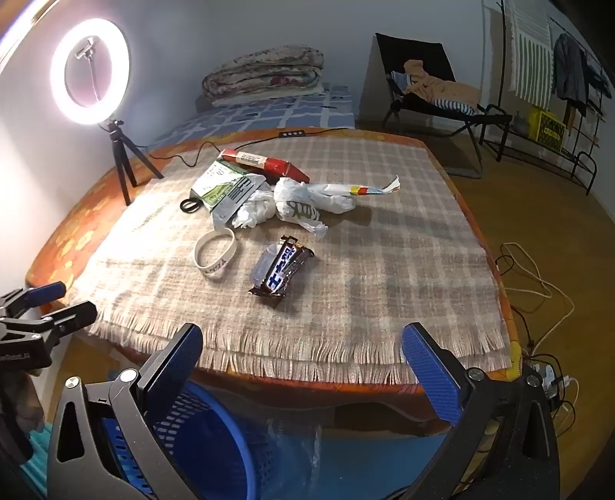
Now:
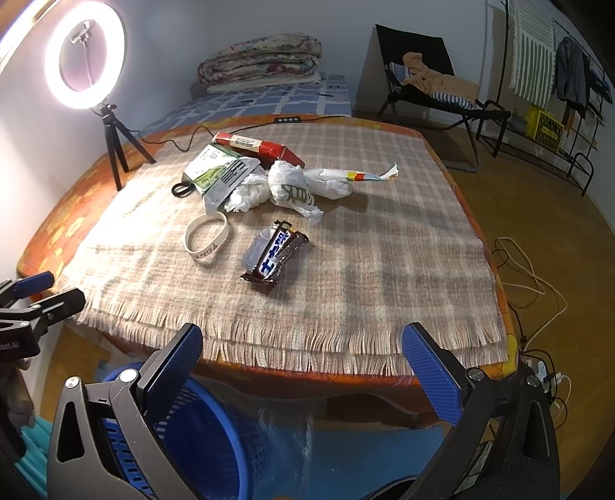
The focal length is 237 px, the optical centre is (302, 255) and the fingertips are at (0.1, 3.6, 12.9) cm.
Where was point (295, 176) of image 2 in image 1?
[300, 192]
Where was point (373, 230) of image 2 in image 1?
[377, 243]
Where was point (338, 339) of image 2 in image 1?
[343, 350]
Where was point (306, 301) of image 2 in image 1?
[313, 313]
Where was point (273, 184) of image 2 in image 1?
[279, 201]
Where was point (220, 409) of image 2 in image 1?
[229, 417]
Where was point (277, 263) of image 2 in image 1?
[284, 278]
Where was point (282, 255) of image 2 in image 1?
[288, 270]
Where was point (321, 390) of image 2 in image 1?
[328, 399]
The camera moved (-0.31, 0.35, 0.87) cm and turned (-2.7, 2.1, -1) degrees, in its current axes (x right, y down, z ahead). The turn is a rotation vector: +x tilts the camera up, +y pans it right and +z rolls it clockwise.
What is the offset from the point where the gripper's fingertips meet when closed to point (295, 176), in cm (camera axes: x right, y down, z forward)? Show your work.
Match in image 1: (300, 192)
Lens distortion: small
With the camera's turn undone = (300, 192) rotated by (2.7, -2.1, 1) degrees = (292, 180)
Shift in y = 180 - 176 = 4 px, too small to triangulate
Estimated depth ≈ 25.0 cm
Right of the camera ≈ -0.8 cm
Down from the camera ≈ -8.7 cm
Offset = (right, down, depth) - fingertips = (-0.8, -8.7, 25.0) - (0.1, 3.6, 12.9) = (-0.9, -12.3, 12.1) cm
Would the fingertips close on that exact spot? no
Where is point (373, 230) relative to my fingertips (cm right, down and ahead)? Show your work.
Match in image 1: (377, 243)
Lens distortion: small
With the camera's turn undone = (377, 243) rotated by (2.7, -2.1, 1) degrees = (368, 233)
Shift in x = 368 - 373 = -5 px, too small to triangulate
Estimated depth ≈ 28.0 cm
Right of the camera ≈ 8.7 cm
Down from the camera ≈ -3.1 cm
Offset = (right, down, depth) - fingertips = (8.7, -3.1, 28.0) - (0.1, 3.6, 12.9) = (8.6, -6.7, 15.1) cm
Would the fingertips close on that exact spot? no
